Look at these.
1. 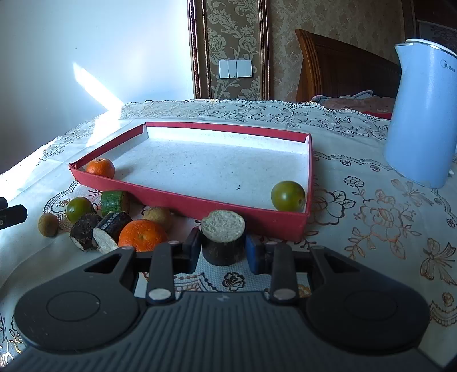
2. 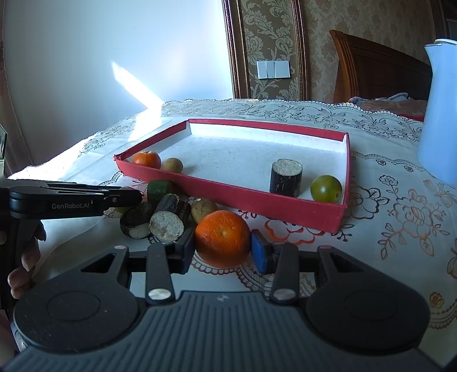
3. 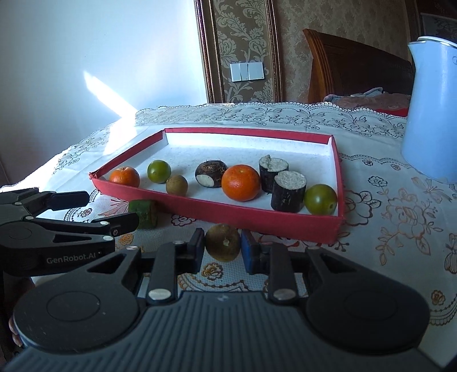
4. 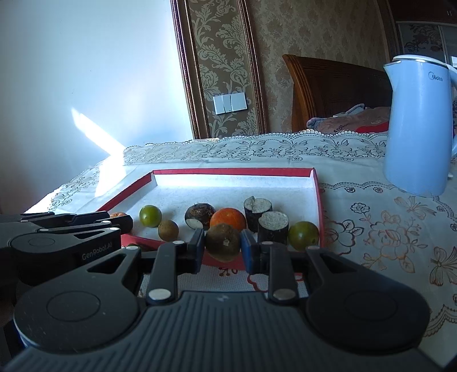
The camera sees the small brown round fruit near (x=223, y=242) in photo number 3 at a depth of 131 millimetres.
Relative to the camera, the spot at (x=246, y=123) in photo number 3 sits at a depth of 487 millimetres.
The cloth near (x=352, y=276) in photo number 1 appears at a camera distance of 58 millimetres.
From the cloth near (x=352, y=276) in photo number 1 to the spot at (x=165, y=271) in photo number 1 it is 66 millimetres.
